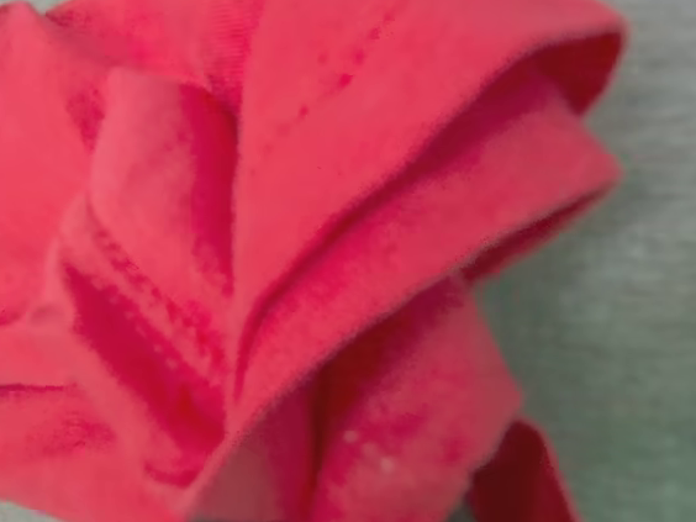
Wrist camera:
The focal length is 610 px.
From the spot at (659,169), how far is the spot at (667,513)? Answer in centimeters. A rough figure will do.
5

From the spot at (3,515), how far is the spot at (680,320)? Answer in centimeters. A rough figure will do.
20

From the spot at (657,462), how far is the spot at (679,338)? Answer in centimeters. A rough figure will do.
2

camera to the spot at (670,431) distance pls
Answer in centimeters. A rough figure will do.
10

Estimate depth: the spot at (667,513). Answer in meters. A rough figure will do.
0.10

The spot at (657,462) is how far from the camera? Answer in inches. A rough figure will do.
4

